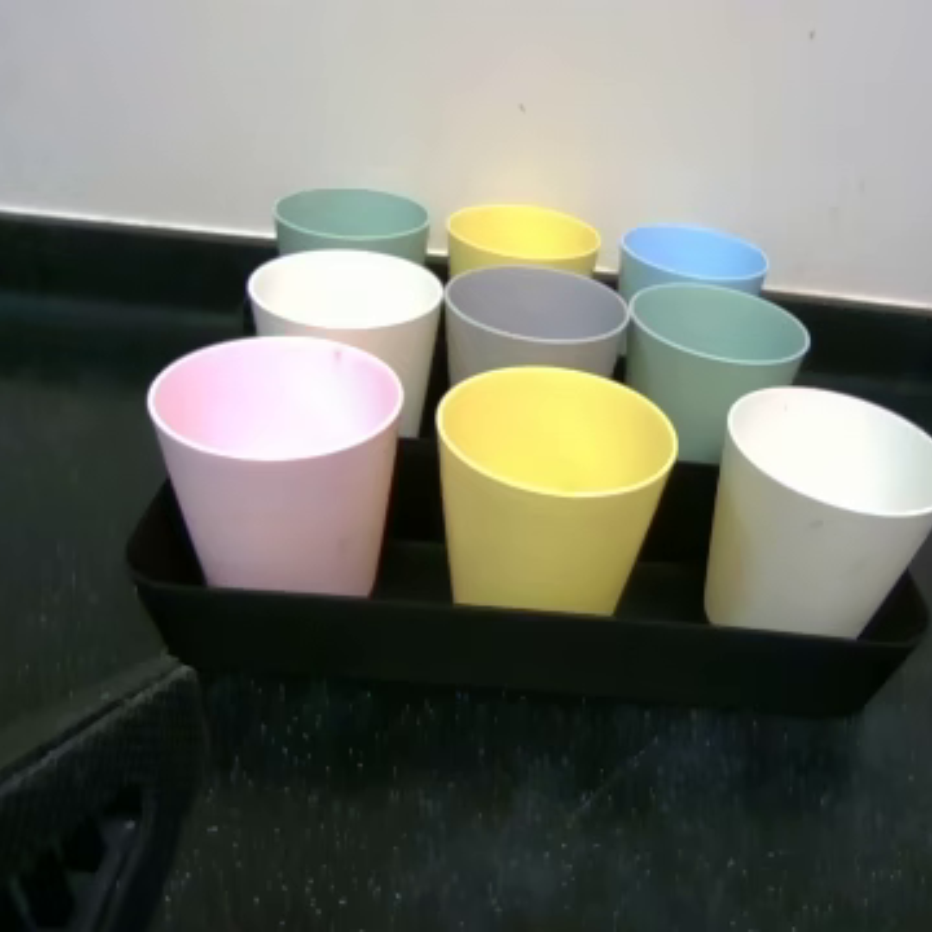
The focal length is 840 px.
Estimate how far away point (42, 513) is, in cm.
33.6
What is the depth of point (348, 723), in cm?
27.1
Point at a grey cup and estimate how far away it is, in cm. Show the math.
Pixel: (532, 314)
Opposite edges: (446, 325), (627, 319)
Size in pixels = √((627 − 446)² + (325 − 319)²) = 181 px
True size ≈ 7.9 cm
Distance from the camera = focal length × true size ÷ size in pixels = 840 × 7.9 ÷ 181 = 36.7 cm
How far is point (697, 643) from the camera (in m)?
0.273
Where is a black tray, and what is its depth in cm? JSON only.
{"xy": [645, 656], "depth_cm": 27.8}
